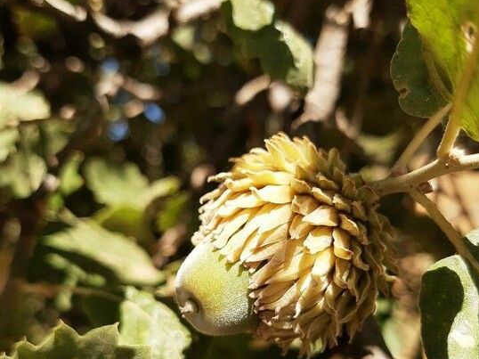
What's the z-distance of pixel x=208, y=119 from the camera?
That's 40.4 cm.
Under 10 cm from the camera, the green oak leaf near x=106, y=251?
no
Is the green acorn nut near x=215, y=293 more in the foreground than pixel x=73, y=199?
yes
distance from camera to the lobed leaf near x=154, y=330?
26.5 cm, roughly.
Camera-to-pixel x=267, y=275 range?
21.9 cm.
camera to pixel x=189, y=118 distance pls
I'd estimate 39.9 cm.
